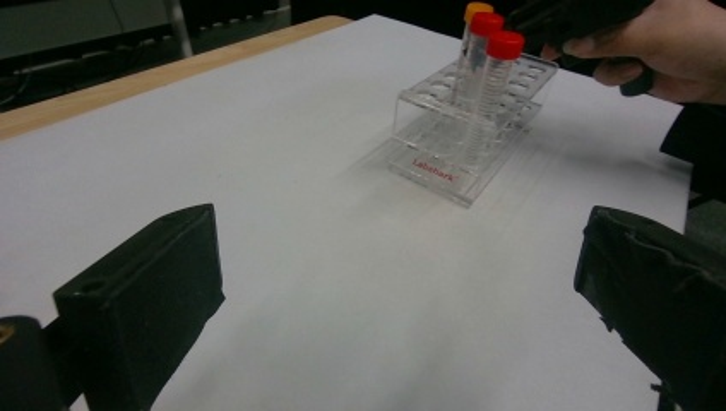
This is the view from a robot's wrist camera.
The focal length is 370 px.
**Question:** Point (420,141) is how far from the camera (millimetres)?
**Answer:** Maybe 311 mm.

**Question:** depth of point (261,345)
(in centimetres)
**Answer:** It's 20.4 cm away.

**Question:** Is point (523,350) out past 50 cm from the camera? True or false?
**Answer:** false

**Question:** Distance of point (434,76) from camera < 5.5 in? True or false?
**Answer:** false

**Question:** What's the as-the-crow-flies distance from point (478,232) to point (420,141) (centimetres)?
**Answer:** About 8.9 cm apart.

